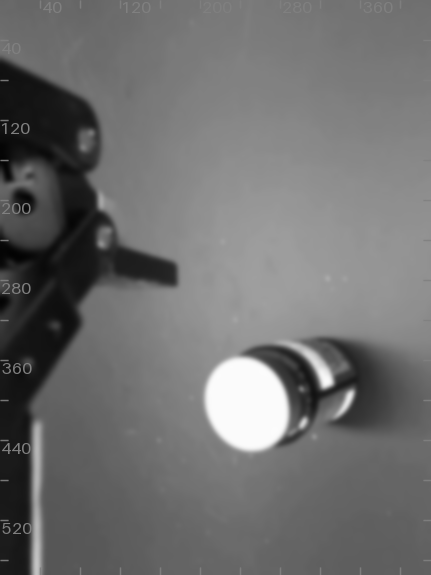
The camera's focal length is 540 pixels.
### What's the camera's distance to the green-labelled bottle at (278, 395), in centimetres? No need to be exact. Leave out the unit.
30

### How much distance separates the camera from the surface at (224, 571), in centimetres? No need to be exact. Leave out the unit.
46

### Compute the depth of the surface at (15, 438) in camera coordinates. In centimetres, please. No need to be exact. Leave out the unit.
9

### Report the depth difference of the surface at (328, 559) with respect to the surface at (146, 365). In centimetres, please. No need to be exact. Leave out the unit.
-10

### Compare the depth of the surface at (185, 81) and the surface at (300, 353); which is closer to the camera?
surface at (300, 353)

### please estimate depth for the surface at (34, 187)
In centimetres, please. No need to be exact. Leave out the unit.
11

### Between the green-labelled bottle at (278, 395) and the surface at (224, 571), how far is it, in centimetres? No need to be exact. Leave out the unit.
24

